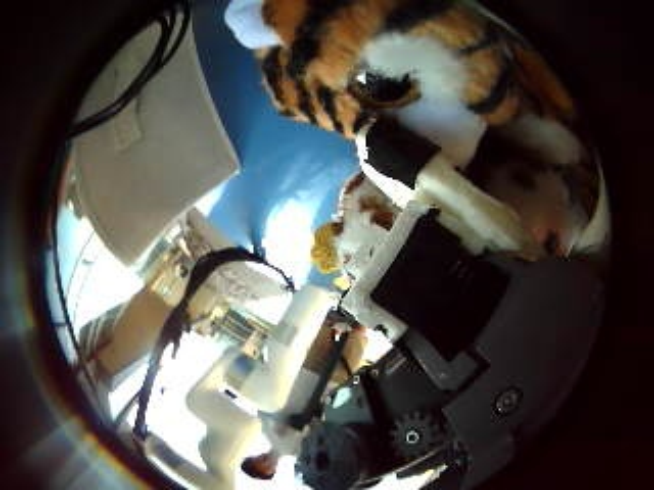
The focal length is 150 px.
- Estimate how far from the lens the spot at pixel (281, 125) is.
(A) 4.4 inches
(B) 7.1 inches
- (A) 4.4 inches
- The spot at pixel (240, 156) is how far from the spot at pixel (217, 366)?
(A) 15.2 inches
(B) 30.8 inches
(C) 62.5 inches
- (A) 15.2 inches
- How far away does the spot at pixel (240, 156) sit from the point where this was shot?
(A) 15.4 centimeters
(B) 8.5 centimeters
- (A) 15.4 centimeters
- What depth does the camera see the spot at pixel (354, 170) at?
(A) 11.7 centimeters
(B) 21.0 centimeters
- (A) 11.7 centimeters
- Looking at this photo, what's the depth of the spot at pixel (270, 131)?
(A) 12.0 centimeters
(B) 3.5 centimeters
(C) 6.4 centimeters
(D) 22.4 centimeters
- (A) 12.0 centimeters
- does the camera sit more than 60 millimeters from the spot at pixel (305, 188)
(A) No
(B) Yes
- (B) Yes
